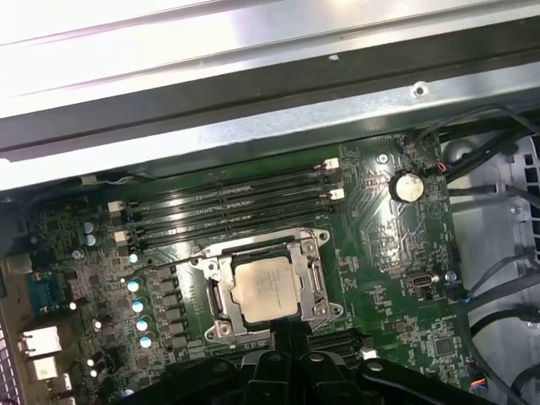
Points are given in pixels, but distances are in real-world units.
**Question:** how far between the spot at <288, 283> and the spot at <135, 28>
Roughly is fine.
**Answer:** They're about 22 cm apart.

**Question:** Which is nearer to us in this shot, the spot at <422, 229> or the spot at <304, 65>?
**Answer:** The spot at <304, 65>, by the look of it.

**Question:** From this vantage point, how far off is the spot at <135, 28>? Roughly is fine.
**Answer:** Looks like 25 cm.

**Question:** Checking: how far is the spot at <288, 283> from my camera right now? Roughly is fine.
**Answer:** Estimated at 24 cm.

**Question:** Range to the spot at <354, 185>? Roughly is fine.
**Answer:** I'd estimate 24 cm.

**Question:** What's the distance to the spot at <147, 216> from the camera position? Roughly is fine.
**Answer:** That's 24 cm.

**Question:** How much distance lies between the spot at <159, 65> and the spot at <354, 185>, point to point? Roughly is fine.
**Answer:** It comes to 17 cm.

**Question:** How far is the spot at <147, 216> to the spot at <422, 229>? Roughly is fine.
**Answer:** About 20 cm apart.

